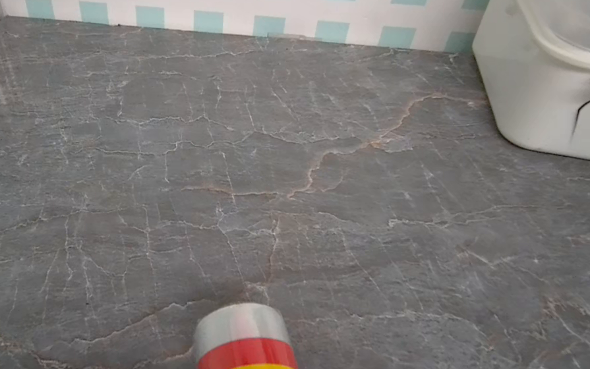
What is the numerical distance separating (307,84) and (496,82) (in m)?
0.134

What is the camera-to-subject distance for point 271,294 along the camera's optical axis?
0.233 meters

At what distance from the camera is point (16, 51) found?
0.350 metres

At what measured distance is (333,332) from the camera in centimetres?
22.7

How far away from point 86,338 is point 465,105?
312 millimetres

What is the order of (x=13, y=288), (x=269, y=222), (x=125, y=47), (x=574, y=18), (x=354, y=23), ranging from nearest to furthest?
(x=13, y=288), (x=269, y=222), (x=574, y=18), (x=125, y=47), (x=354, y=23)

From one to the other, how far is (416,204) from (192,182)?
0.135 meters

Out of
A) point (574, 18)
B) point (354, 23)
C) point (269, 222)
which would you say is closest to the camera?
point (269, 222)

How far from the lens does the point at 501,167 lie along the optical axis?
331 millimetres

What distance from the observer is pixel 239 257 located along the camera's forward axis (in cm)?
24.4

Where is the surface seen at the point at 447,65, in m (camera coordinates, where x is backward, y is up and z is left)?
(-0.420, 0.094, -0.121)

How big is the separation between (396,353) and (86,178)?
196mm

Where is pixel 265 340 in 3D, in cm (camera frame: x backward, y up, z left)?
(-17.6, -5.7, 1.3)

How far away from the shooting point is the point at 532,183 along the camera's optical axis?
1.063 feet

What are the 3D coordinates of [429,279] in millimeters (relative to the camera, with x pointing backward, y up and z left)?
(-259, -46, -65)

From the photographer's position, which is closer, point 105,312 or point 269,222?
point 105,312

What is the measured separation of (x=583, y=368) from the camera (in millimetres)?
241

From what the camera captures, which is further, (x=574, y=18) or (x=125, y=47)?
(x=125, y=47)

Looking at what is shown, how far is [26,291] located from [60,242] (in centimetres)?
3.3

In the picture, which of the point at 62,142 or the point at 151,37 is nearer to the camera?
the point at 62,142

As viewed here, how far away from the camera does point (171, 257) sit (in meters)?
0.235

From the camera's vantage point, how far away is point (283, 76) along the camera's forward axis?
0.374 meters

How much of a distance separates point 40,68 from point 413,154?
0.299 meters
